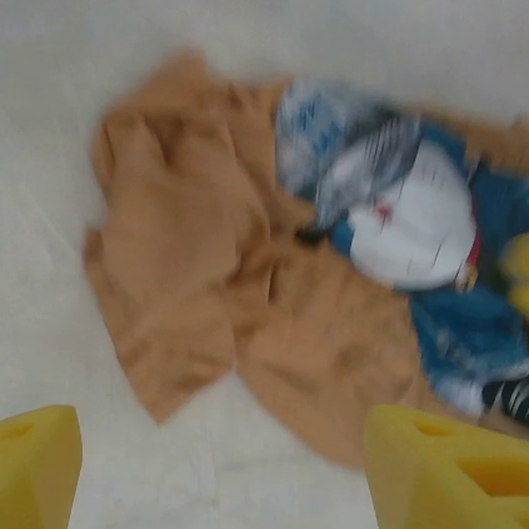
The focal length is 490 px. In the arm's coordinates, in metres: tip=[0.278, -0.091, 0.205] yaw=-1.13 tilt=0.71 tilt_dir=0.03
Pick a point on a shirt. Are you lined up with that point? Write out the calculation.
Shirt: pixel (200, 280)
Going straight down, the gripper lands at: (107, 369)
Error right in the picture ≈ 0.047 m
Error up in the picture ≈ 0.048 m
Picture right, in the arm's axes = (cos(yaw), sin(yaw)) = (cos(-1.13), sin(-1.13)) = (0.427, -0.904)
Picture up, in the arm's axes = (-sin(yaw), cos(yaw)) = (0.904, 0.427)
Move = error right × picture right + error up × picture up = 0.047 × (0.427, -0.904) + 0.048 × (0.904, 0.427) = (0.063, -0.022) m
New position = tip + move = (0.278, -0.091) + (0.063, -0.022) = (0.341, -0.113) m
Length of the move = √(0.063² + (-0.022)²) = 0.067 m
Lined up (within 0.02 m)? 0.067 ≥ 0.02, so no
